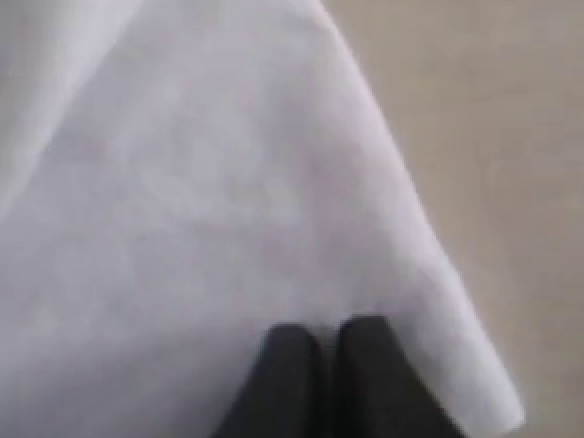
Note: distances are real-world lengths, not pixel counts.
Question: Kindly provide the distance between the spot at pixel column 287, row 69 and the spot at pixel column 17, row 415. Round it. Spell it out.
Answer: two inches

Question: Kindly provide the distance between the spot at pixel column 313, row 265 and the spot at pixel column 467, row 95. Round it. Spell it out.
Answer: one inch

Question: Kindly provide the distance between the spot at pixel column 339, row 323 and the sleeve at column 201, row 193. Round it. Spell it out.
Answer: one inch

